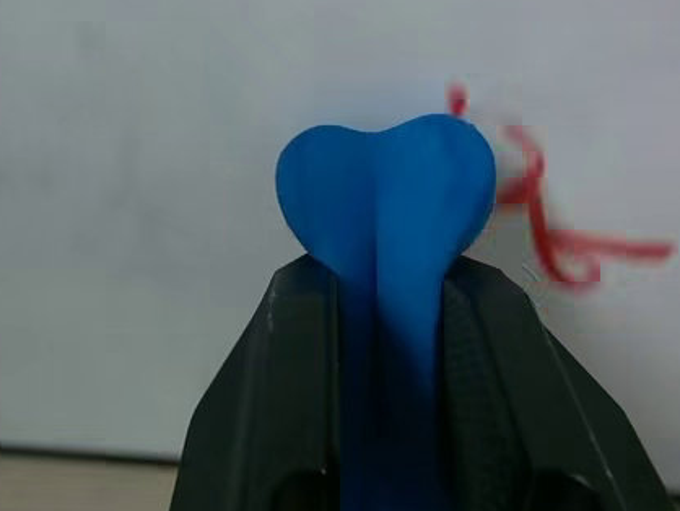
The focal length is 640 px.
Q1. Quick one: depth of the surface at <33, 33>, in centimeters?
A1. Approximately 10.3cm.

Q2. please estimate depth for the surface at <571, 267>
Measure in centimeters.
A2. Approximately 12.5cm.

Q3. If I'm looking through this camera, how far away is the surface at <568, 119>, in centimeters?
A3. Approximately 10.8cm.

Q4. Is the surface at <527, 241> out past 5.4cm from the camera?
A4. Yes.

